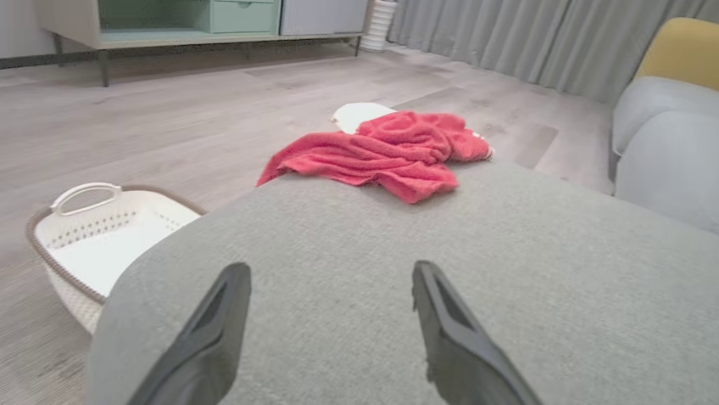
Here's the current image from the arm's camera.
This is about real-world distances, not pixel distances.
Let me check the distance from the spot at pixel x=177, y=176 to the spot at pixel x=264, y=99. -> About 0.81 m apart.
Checking: how far is the spot at pixel x=536, y=37 from my camera right now? -> Roughly 3.50 m from the viewpoint.
How far back from the lens is the spot at pixel x=453, y=75? -> Approximately 3.15 m.
